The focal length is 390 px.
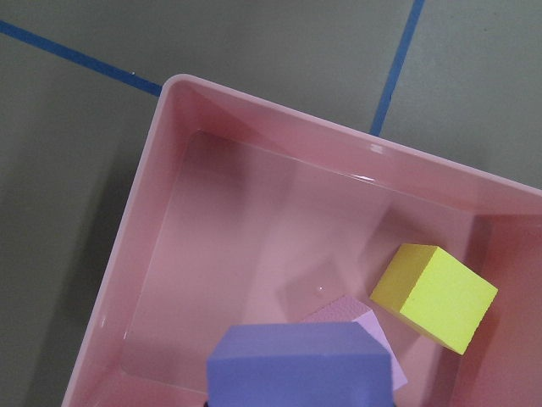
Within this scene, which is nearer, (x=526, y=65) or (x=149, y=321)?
(x=149, y=321)

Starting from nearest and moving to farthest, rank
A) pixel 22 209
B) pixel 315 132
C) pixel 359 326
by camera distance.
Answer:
1. pixel 359 326
2. pixel 315 132
3. pixel 22 209

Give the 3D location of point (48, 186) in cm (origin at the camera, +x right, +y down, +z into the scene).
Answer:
(-19.1, -1.6, 33.7)

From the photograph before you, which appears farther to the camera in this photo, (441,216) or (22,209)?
(441,216)

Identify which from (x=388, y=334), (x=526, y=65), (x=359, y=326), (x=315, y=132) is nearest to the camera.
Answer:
(x=359, y=326)

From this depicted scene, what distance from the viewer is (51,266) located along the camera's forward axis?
335 millimetres

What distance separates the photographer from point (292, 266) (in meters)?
0.355

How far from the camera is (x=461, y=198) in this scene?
13.48 inches

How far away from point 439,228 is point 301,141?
166 mm

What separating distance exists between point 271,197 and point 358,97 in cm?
12.7

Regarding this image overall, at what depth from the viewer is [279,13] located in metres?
0.366

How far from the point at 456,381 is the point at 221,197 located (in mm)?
278

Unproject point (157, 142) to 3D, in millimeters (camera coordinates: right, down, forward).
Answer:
(-75, -41, 258)

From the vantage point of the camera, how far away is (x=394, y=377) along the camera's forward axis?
0.304m

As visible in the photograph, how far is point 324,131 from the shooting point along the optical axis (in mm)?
274

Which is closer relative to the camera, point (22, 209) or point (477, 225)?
point (22, 209)

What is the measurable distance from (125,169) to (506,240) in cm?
35.2

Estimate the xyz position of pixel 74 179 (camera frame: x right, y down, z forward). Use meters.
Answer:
(-0.170, -0.022, 0.340)

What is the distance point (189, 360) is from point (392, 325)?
0.611 ft

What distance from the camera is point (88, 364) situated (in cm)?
25.3

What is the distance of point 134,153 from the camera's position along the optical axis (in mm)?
346

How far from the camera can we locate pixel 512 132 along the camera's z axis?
0.388 m

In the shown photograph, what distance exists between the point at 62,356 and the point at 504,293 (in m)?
0.387
